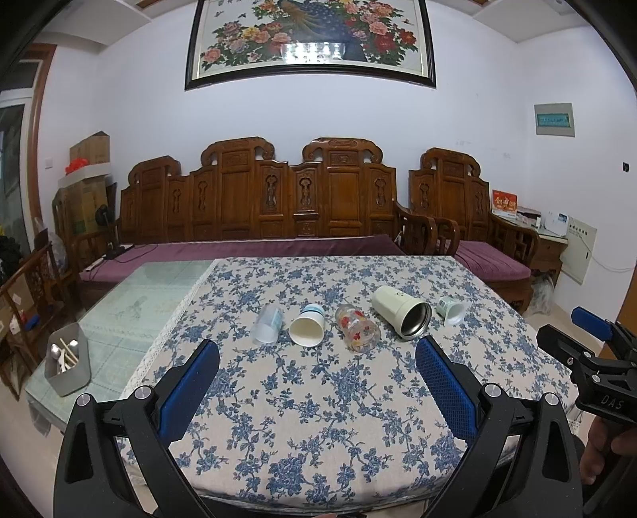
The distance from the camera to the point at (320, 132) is 1423 mm.
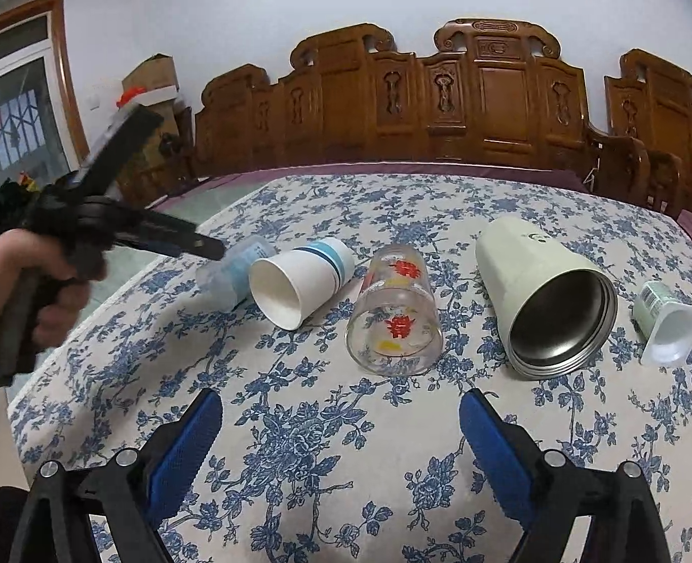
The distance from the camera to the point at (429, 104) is 1111 mm.
